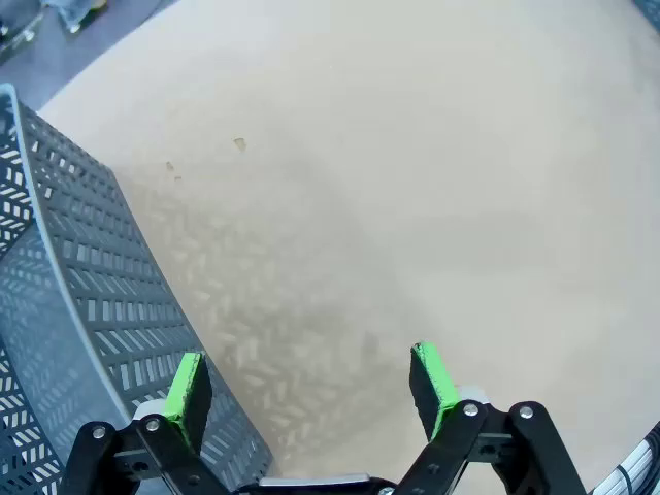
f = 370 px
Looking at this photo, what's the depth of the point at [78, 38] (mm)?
Somewhere near 1333 mm.
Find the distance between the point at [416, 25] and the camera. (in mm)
Roughly 271 mm.
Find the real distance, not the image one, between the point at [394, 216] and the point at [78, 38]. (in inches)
Straight line: 77.3 in.
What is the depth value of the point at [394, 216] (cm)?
I'd say 25.2 cm.
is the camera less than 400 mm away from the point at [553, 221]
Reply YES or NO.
YES
